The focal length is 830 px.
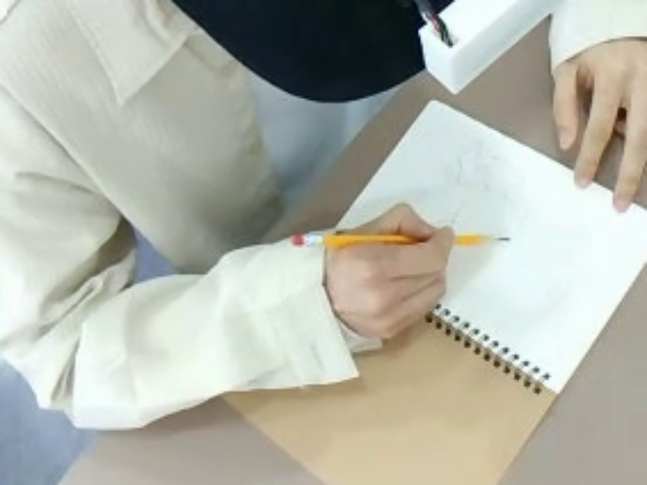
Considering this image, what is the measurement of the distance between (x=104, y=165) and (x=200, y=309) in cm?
12.4

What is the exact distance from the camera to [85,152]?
22.14 inches

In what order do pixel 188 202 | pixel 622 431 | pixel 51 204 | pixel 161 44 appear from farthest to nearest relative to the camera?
pixel 188 202, pixel 51 204, pixel 161 44, pixel 622 431

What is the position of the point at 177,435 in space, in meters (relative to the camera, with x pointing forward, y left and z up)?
(0.617, 0.114, -0.146)

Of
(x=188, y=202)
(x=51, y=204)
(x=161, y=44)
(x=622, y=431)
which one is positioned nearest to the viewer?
(x=622, y=431)

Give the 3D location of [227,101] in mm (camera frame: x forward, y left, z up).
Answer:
(609, 73, 104)

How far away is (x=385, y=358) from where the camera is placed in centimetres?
57.1

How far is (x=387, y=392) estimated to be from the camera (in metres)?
0.562

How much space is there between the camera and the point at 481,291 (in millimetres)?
560

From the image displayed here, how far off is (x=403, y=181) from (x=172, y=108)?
0.584ft

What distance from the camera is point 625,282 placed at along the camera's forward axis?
52.2cm

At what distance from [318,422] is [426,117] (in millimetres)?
241

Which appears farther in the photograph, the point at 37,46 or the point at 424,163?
the point at 424,163

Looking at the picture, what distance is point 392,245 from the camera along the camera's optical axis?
518mm

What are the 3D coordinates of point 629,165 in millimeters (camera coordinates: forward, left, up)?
(524, -203, 52)

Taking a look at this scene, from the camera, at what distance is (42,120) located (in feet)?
1.763

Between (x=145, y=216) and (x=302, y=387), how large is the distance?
176 millimetres

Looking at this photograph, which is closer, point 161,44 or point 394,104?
point 161,44

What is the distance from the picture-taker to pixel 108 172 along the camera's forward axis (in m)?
0.581

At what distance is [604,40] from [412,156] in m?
0.168

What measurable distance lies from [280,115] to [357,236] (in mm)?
172

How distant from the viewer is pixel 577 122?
1.793 feet

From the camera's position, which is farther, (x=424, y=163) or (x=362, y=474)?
(x=424, y=163)
